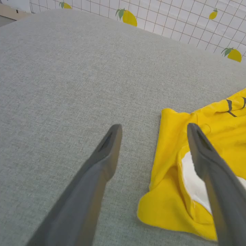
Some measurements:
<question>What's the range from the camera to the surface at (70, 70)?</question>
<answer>Estimated at 23.0cm.</answer>
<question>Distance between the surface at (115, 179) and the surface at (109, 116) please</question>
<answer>Roughly 6.8cm in a straight line.</answer>
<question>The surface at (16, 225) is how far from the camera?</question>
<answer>Approximately 13.1cm.</answer>
